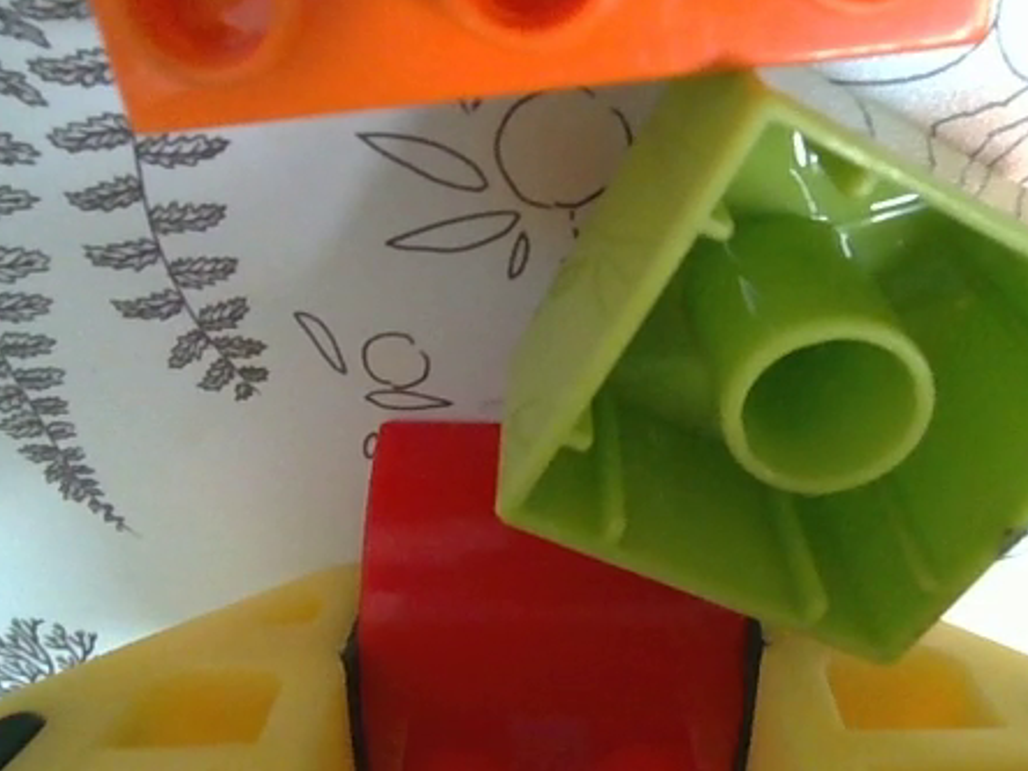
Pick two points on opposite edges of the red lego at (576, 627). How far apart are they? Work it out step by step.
Real span ≈ 3.2 cm
Edges: (357, 627), (753, 627)
Span in the image = 753 - 357 = 396 px
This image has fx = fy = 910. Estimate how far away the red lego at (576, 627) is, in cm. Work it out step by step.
Distance = focal length · real span / span in the image = 910 · 3.2 / 396 = 7.4 cm
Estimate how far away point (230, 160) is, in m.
0.072
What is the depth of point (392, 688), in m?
0.074
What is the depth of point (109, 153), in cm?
7.2
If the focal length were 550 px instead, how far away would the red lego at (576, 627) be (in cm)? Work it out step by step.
Distance = focal length · real span / span in the image = 550 · 3.2 / 396 = 4.4 cm
